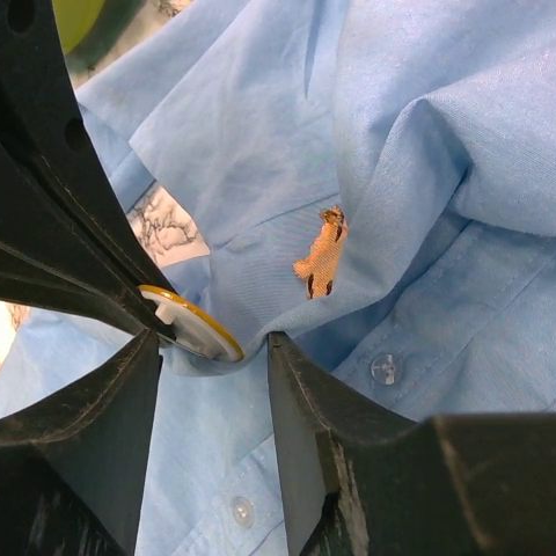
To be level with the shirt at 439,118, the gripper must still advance 2.0 centimetres.
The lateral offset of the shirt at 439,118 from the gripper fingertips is 5.8 centimetres to the right.
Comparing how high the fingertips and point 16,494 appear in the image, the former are higher.
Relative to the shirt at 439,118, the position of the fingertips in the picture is lower.
